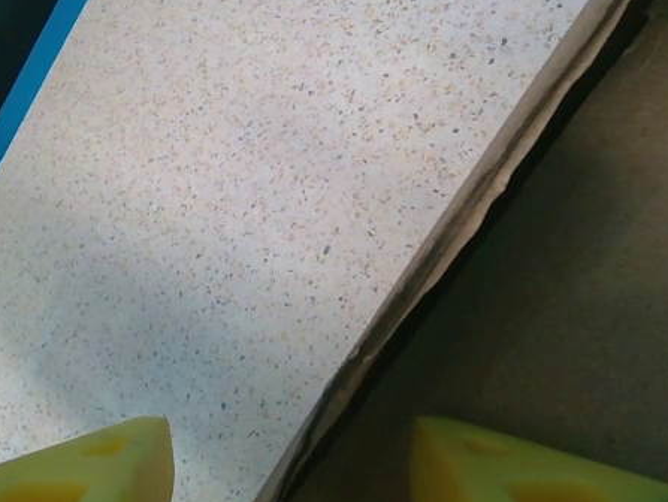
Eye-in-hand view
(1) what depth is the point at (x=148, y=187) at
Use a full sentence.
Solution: Seen from the camera, the point at (x=148, y=187) lies at a depth of 16 inches.
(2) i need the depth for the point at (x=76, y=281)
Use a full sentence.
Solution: The distance between the lens and the point at (x=76, y=281) is 17 inches.
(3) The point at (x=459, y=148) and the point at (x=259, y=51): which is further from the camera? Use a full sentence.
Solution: For the point at (x=459, y=148) versus the point at (x=259, y=51), the deeper object is the point at (x=259, y=51).
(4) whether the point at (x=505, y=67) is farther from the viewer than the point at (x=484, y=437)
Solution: Yes
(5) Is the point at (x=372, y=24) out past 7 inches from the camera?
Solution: Yes
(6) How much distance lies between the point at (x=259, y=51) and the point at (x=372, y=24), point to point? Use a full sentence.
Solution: The direct distance between the point at (x=259, y=51) and the point at (x=372, y=24) works out to 3 inches.
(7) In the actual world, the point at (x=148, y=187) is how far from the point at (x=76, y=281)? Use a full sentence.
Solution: The estimated distance from the point at (x=76, y=281) to the point at (x=148, y=187) is 4 inches.
